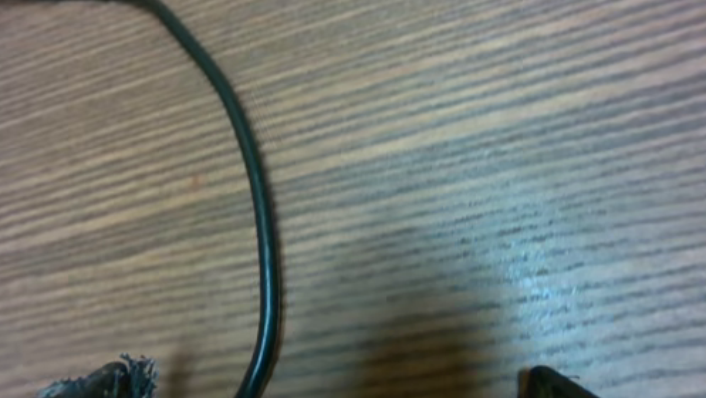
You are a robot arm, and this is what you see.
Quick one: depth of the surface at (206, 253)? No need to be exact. 12 cm
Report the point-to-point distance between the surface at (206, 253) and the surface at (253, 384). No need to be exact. 4 cm
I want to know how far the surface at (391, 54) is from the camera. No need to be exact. 13 cm
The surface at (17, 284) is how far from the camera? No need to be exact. 13 cm
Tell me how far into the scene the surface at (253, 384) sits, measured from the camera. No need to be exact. 11 cm
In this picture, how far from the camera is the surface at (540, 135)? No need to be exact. 12 cm
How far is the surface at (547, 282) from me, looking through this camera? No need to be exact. 11 cm
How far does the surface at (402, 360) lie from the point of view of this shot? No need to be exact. 11 cm
